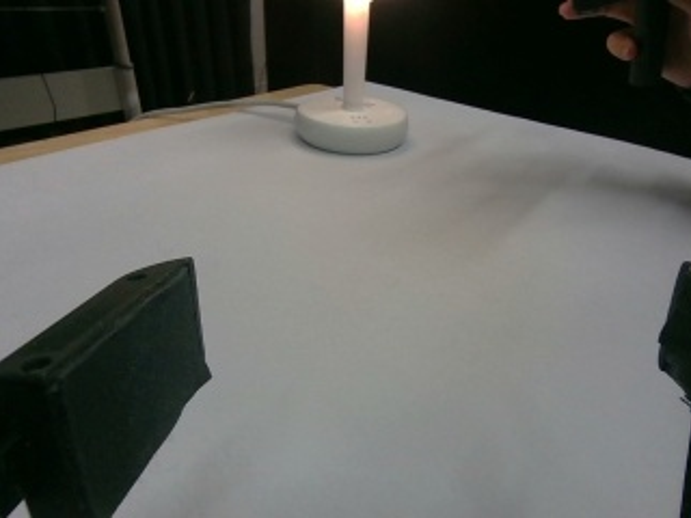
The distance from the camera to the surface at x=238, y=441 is 19 cm.
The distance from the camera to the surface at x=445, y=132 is 54 cm.
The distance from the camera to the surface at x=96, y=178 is 39 cm.
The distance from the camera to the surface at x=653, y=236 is 35 cm.
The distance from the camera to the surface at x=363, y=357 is 23 cm.
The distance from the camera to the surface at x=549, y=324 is 25 cm.
